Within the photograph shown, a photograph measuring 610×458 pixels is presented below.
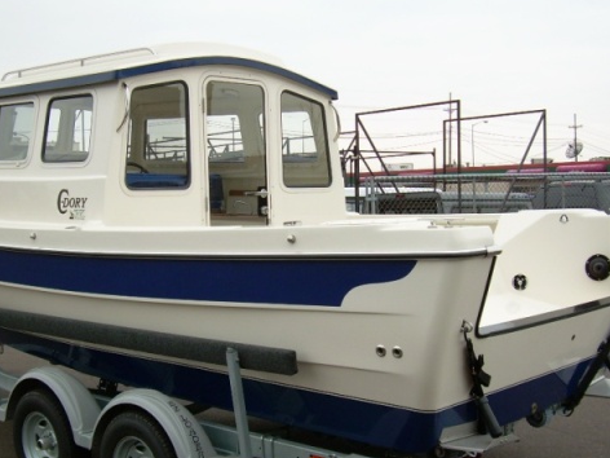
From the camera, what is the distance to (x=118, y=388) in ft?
20.7

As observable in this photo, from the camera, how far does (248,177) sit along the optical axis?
5.73m

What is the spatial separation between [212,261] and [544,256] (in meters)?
2.21

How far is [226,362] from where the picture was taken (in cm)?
404

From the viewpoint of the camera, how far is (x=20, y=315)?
17.3 feet

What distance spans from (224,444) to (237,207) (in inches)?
75.6

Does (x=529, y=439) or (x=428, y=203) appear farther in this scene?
(x=428, y=203)

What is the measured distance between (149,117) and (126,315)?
145 cm

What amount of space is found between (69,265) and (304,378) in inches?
72.5

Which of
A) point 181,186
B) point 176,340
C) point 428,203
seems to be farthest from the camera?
point 428,203

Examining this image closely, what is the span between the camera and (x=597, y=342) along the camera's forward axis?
4.70m

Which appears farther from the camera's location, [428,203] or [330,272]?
[428,203]

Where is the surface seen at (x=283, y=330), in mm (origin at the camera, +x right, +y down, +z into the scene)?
(-108, 510, 3840)

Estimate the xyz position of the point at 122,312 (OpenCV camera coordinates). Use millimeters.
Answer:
(-1108, 505, 4599)

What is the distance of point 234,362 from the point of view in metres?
3.98

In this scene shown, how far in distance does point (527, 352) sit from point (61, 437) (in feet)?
9.48

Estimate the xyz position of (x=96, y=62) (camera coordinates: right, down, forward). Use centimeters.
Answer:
(-150, -120, 549)

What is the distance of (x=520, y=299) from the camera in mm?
4764

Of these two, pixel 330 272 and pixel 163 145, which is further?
pixel 163 145

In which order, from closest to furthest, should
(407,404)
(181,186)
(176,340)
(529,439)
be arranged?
(407,404) < (176,340) < (181,186) < (529,439)

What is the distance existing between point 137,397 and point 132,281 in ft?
2.20

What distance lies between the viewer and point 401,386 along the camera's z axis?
3.53m

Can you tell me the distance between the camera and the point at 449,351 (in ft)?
11.4
